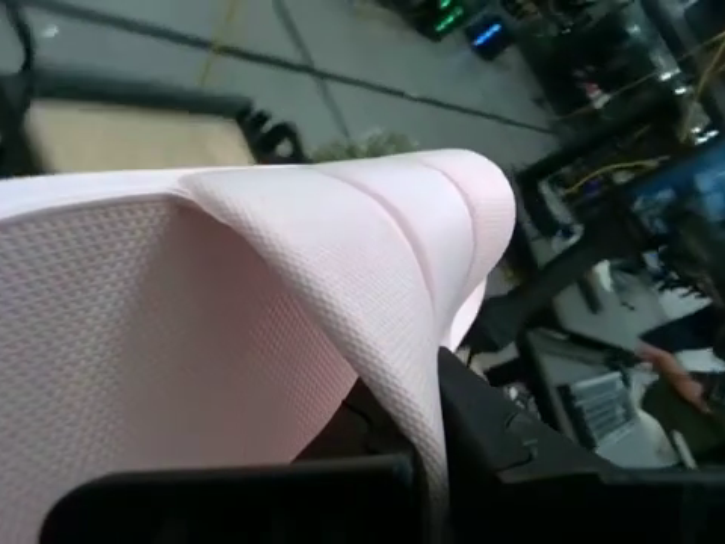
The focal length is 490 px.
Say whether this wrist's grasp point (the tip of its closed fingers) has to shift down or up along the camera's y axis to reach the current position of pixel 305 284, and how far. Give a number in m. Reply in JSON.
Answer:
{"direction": "up", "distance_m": 0.018}

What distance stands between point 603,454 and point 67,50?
6.124 feet

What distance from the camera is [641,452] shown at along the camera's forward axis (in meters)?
1.117

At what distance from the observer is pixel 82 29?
1627mm

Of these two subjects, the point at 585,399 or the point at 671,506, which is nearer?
the point at 671,506

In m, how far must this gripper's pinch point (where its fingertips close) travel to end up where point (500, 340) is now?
0.685

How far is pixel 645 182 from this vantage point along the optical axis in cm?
94.2

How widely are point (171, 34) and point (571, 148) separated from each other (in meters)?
1.590

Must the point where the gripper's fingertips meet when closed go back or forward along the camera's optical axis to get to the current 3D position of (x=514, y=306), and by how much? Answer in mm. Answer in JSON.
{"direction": "forward", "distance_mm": 639}

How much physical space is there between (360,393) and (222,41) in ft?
7.691

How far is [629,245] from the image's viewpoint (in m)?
0.702

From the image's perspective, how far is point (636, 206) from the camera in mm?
691

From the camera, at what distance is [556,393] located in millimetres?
969

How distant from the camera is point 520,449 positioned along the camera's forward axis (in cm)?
6.1

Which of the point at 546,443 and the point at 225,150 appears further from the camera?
the point at 225,150

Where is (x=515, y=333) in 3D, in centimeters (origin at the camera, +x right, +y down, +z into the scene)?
(24.0, 9.6, 76.0)

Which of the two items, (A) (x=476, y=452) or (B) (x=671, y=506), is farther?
(A) (x=476, y=452)

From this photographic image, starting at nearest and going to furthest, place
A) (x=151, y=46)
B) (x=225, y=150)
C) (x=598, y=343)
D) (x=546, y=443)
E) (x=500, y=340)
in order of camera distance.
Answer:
(x=546, y=443) < (x=225, y=150) < (x=500, y=340) < (x=598, y=343) < (x=151, y=46)

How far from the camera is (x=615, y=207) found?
27.63 inches

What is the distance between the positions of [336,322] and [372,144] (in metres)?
0.571

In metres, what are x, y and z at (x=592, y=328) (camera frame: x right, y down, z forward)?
(0.543, 0.133, 1.136)

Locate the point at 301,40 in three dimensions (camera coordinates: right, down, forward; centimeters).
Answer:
(-31.0, -117.8, 249.2)

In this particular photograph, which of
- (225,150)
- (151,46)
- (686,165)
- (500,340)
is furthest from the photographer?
(151,46)

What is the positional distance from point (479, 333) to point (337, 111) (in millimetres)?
1936

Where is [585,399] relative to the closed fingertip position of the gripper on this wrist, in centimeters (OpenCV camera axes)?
(46.8, 25.5, 92.9)

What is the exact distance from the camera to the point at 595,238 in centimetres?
71.4

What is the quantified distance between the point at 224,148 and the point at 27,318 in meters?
0.404
